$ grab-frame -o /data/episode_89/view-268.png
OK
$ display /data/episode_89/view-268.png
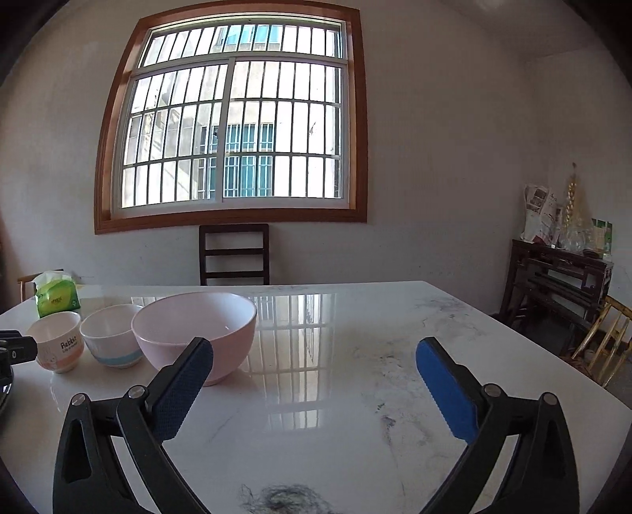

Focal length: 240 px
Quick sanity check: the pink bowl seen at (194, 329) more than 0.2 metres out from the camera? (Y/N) Y.
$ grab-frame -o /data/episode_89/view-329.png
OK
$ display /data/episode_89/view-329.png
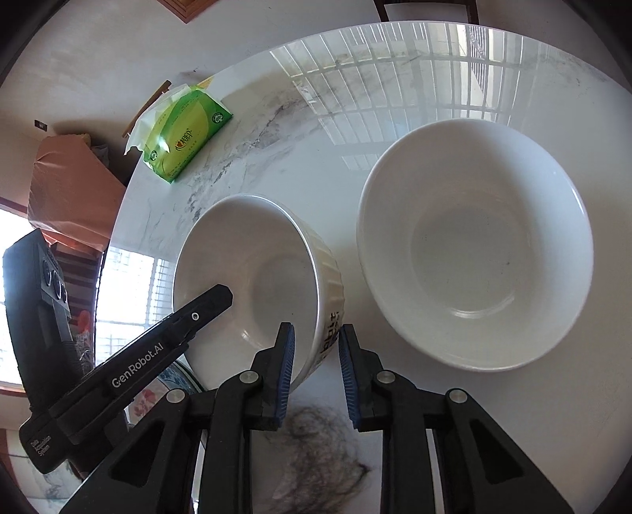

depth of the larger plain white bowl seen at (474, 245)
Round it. 0.13 metres.
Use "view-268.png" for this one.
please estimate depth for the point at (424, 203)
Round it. 1.30 metres.
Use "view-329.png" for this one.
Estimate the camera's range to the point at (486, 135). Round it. 0.09 metres.
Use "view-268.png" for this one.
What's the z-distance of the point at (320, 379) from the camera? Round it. 0.27 metres.
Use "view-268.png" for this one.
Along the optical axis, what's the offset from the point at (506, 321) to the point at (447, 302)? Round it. -1.13 metres.
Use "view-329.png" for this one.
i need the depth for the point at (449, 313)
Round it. 0.13 metres.
